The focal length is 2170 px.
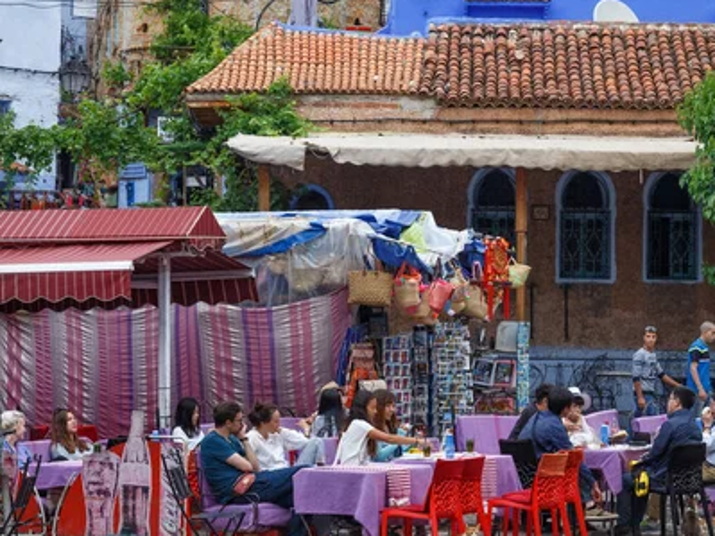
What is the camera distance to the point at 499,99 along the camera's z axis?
29.4m

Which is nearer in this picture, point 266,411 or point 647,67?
point 266,411

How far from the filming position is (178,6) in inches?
1789

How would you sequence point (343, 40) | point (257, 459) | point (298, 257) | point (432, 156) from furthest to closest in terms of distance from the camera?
point (343, 40)
point (432, 156)
point (298, 257)
point (257, 459)

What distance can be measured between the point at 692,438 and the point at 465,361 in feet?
19.4

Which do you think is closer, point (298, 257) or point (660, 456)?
point (660, 456)

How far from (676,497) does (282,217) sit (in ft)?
19.9

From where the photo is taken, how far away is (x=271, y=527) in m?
15.2

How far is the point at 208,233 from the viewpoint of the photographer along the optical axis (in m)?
16.7

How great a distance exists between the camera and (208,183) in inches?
1309

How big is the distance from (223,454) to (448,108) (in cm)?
1524

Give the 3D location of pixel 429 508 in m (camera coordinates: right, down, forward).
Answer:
(0.48, 1.62, 14.67)

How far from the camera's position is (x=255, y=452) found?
51.7 ft

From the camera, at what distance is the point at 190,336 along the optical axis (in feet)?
76.2

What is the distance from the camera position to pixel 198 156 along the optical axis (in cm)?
3130

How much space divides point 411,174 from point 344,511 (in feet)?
50.1

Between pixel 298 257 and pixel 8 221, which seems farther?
pixel 298 257

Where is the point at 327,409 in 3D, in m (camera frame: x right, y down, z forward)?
(-0.26, 1.23, 18.91)

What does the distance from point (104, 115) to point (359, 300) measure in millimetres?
16297

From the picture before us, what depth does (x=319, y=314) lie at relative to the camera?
74.6 feet

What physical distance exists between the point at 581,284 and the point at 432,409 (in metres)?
7.76

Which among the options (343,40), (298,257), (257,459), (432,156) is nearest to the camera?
(257,459)

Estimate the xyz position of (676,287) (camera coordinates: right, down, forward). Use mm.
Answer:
(4350, 269, 29523)
